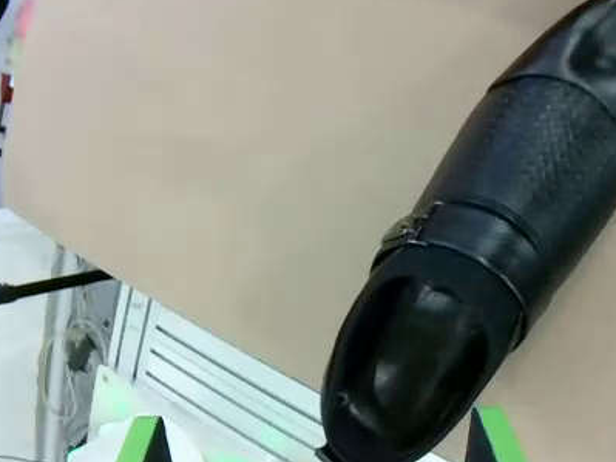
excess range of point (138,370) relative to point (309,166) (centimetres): 28
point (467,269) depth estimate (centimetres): 21
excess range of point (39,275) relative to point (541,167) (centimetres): 149
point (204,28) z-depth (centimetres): 37
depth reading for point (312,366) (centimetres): 36
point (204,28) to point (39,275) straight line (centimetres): 160
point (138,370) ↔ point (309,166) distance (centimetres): 39
